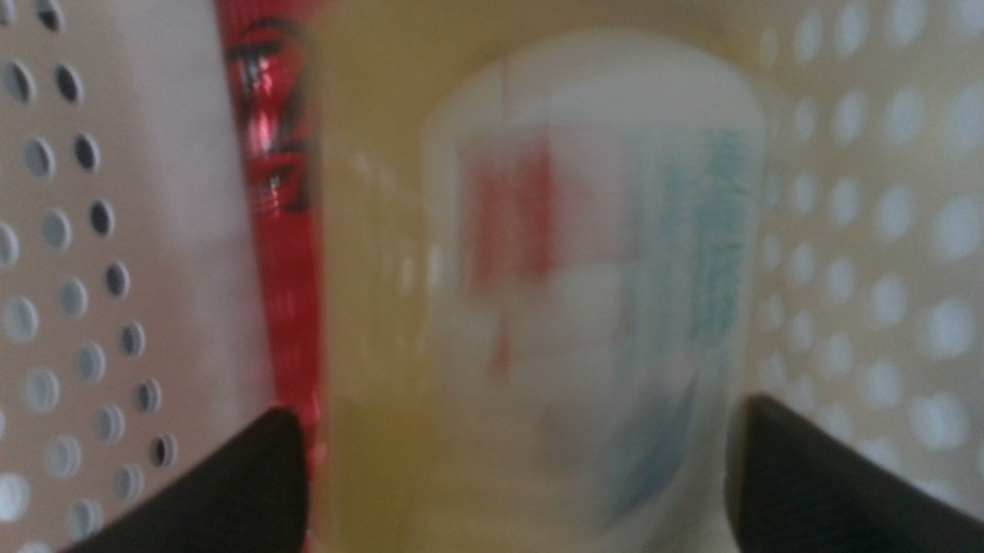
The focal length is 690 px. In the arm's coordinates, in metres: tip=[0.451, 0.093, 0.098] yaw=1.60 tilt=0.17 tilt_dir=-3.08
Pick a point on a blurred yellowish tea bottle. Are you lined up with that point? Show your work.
Blurred yellowish tea bottle: at (538, 277)
Where the gripper would land: (511, 313)
Error right in the image: about 0.009 m
Error up in the image: about 0.011 m
Image right, in the arm's axes = (cos(yaw), sin(yaw)) = (cos(1.60), sin(1.60)) = (-0.029, 1.000)
Image up, in the arm's axes = (-sin(yaw), cos(yaw)) = (-1.000, -0.029)
Move = error right * image right + error up * image up = 0.009 * (-0.029, 1.000) + 0.011 * (-1.000, -0.029) = (-0.011, 0.009) m
Goal = tip + move = (0.451, 0.093) + (-0.011, 0.009) = (0.440, 0.102) m
Length of the move = sqrt((-0.011)^2 + 0.009^2) = 0.014 m
Lined up (within 0.02 m)? 0.014 < 0.02, so yes
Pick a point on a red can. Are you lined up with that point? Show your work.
Red can: at (269, 185)
Where the gripper would land: (511, 313)
Error right in the image: about -0.067 m
Error up in the image: about 0.041 m
Image right, in the arm's axes = (cos(yaw), sin(yaw)) = (cos(1.60), sin(1.60)) = (-0.029, 1.000)
Image up, in the arm's axes = (-sin(yaw), cos(yaw)) = (-1.000, -0.029)
Move = error right * image right + error up * image up = -0.067 * (-0.029, 1.000) + 0.041 * (-1.000, -0.029) = (-0.039, -0.068) m
Goal = tip + move = (0.451, 0.093) + (-0.039, -0.068) = (0.412, 0.025) m
Length of the move = sqrt((-0.039)^2 + (-0.068)^2) = 0.078 m
Lined up (within 0.02 m)? 0.078 >= 0.02, so no
